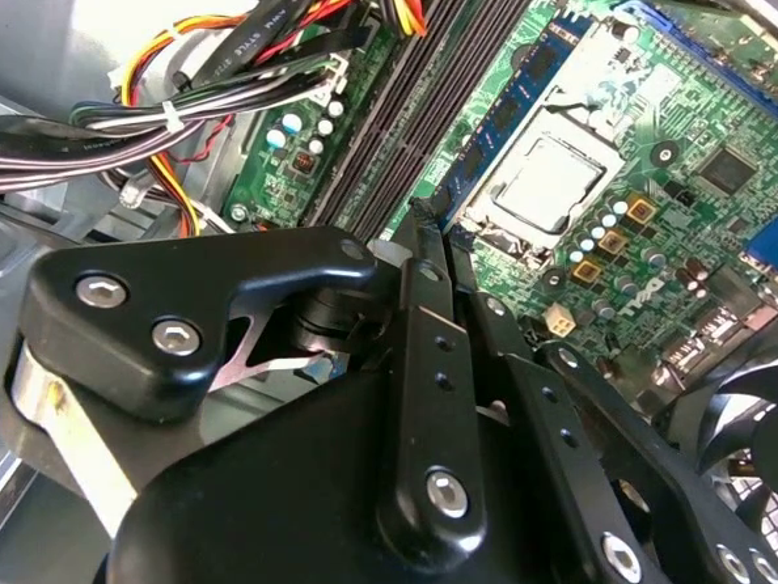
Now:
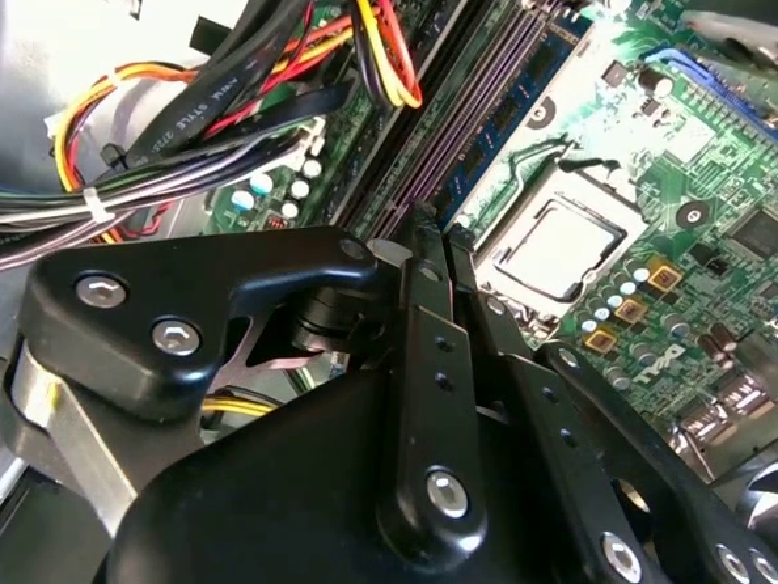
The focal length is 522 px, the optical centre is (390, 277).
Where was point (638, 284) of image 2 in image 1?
[618, 218]
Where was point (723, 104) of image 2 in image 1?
[685, 52]
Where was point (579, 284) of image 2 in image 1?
[566, 218]
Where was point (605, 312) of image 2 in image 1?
[590, 243]
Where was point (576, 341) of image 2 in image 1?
[566, 274]
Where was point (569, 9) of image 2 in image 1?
out of view
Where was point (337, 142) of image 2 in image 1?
[356, 88]
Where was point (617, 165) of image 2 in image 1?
[596, 108]
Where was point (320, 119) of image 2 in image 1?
[344, 60]
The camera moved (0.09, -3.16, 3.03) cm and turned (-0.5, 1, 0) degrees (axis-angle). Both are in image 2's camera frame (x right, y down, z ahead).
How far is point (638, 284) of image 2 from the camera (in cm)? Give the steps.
In image 1: (618, 218)
Lens distortion: small
With the camera's turn undone = (618, 218) rotated by (0.5, -1, 0) degrees = (607, 214)
Shift in y = 214 - 284 = -70 px
Pixels from centre = 214 - 277 = -63 px
Depth = (focal length · move down - pixels from centre · move ahead) / shift = (522 · (-3.16) - (-63) · 3.03) / (-70) = (-1649.52 - (-190.89)) / (-70) = -1458.63 / (-70) = 20.8 cm
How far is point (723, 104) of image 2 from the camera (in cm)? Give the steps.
In image 1: (685, 52)
Lens distortion: small
With the camera's turn undone = (685, 52) rotated by (0.5, -1, 0) degrees = (674, 49)
Shift in y = 49 - 104 = -55 px
Pixels from centre = 49 - 277 = -228 px
Depth = (focal length · move down - pixels from centre · move ahead) / shift = (522 · (-3.16) - (-228) · 3.03) / (-55) = (-1649.52 - (-690.84)) / (-55) = -958.68 / (-55) = 17.4 cm
